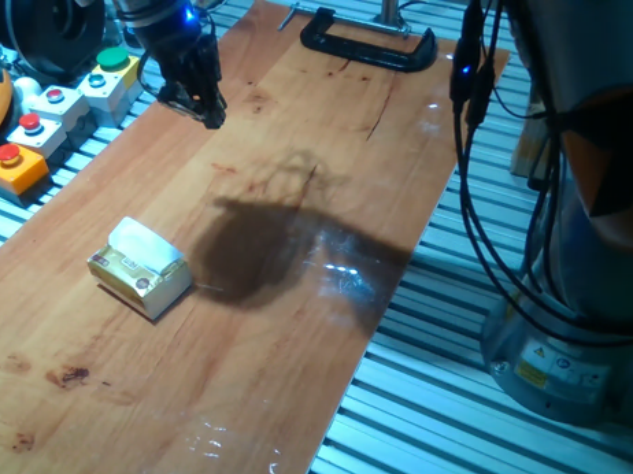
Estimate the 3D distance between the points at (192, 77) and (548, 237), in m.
0.459
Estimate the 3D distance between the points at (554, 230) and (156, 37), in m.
0.496
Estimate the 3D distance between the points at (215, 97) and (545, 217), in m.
0.437
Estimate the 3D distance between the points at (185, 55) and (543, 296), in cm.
50.3
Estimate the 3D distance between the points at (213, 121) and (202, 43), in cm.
9.9
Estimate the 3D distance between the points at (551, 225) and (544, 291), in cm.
7.4
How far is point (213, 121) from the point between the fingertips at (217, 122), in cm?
2.0
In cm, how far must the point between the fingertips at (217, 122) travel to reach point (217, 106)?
2.5
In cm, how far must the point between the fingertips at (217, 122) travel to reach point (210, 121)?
2.6
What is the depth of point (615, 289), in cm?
65.1
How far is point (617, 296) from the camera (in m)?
0.650
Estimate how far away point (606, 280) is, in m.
0.655
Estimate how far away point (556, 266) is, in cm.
68.0
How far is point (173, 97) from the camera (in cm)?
75.1
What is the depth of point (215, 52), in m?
0.821
